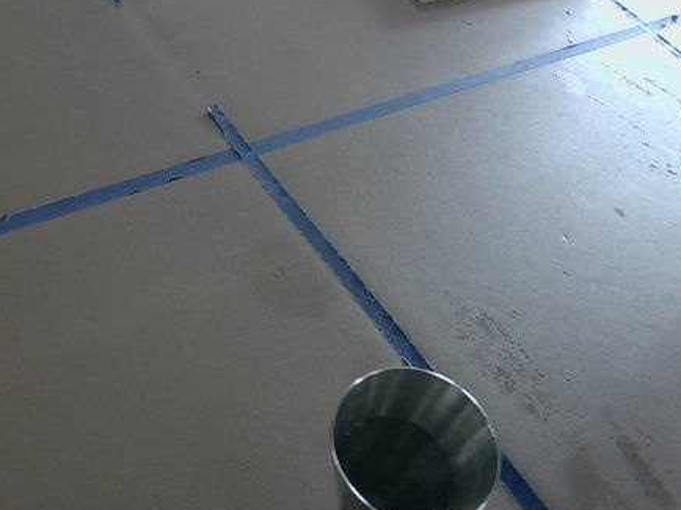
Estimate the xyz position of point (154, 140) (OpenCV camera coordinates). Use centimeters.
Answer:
(-10.4, -6.4, 41.2)

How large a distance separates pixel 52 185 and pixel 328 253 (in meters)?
0.15

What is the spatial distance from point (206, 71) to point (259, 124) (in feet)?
0.18

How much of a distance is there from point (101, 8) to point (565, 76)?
0.33 meters

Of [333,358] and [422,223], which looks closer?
[333,358]

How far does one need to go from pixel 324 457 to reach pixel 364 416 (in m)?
0.11

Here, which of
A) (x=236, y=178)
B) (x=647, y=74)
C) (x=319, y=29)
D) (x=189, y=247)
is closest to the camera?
(x=189, y=247)

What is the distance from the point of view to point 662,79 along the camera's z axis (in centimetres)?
58.5

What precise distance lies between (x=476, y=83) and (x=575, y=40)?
12.6 cm

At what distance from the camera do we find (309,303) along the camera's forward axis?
36.4 centimetres

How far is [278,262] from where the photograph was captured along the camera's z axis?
1.234ft

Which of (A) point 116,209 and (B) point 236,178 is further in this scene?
(B) point 236,178

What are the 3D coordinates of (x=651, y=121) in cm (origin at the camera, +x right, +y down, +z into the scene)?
(22.6, -9.7, 54.2)

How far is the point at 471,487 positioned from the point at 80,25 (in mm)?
387

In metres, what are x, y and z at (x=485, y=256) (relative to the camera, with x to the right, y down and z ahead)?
(0.082, 0.001, 0.414)

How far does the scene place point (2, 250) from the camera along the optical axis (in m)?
0.34

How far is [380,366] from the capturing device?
13.76 inches

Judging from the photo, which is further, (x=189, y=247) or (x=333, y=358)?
(x=189, y=247)

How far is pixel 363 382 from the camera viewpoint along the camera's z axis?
0.20 m

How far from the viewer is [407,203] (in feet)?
1.40

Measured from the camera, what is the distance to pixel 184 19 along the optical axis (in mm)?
489

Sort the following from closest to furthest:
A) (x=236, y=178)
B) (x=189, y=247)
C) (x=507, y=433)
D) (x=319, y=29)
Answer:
(x=507, y=433)
(x=189, y=247)
(x=236, y=178)
(x=319, y=29)

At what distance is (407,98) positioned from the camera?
19.37 inches
